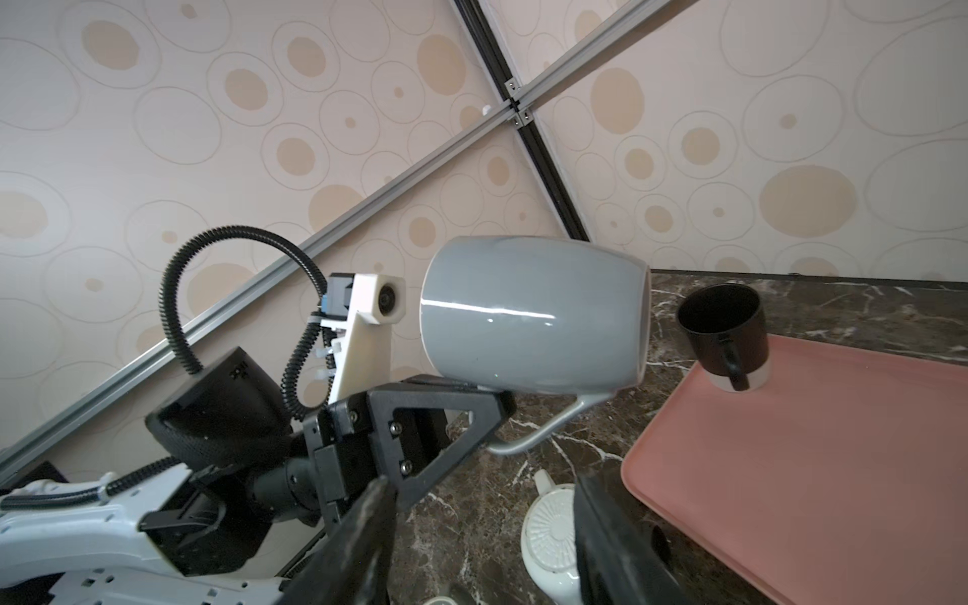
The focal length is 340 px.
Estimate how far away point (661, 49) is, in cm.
49.2
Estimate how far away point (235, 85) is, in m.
0.540
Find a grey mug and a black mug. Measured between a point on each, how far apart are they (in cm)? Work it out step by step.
Grey mug: at (532, 307), depth ~ 15.5 cm
Black mug: at (721, 316), depth ~ 43.9 cm
Difference in the image plane ~ 28.7 cm
Depth difference = 43.9 - 15.5 = 28.4 cm
Straight-line distance = sqrt(difference in the image plane**2 + depth difference**2) = sqrt(28.7**2 + 28.4**2) = 40.4 cm
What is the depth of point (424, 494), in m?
0.187
